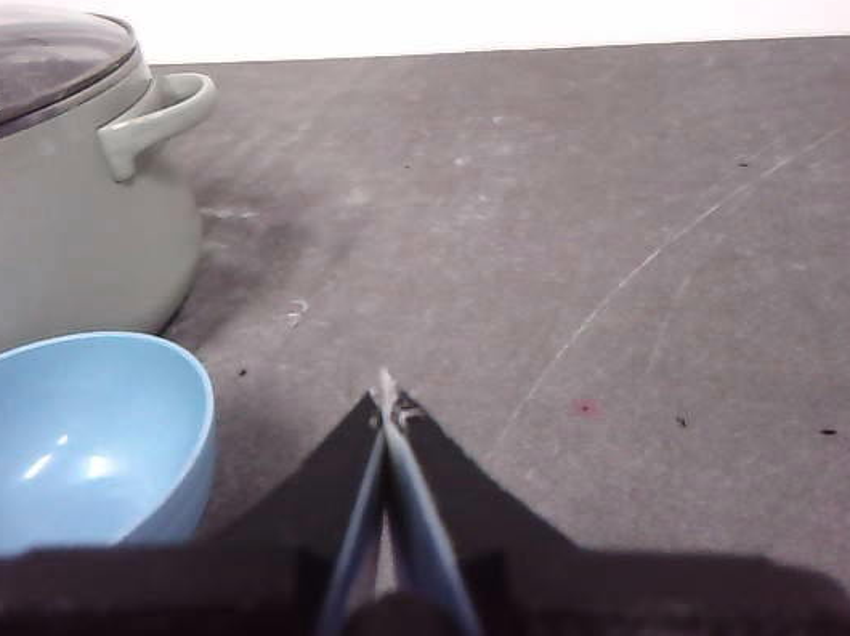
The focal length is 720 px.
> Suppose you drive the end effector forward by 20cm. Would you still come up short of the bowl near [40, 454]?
no
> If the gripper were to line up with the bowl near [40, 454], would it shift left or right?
left
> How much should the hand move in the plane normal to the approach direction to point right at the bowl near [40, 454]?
left 13.6cm; down 9.9cm
